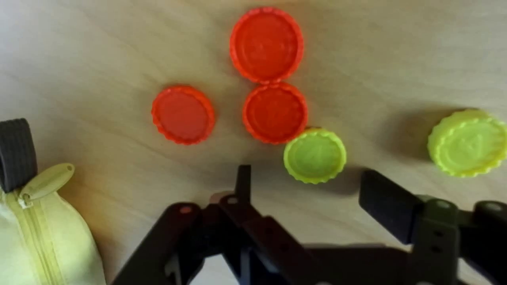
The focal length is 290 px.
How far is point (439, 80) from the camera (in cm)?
13.0
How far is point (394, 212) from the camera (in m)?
0.131
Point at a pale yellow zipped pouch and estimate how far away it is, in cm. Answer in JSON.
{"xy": [47, 242], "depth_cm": 16.9}
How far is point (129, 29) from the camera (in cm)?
13.3
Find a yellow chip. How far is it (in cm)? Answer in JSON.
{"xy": [315, 155], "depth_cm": 15.1}
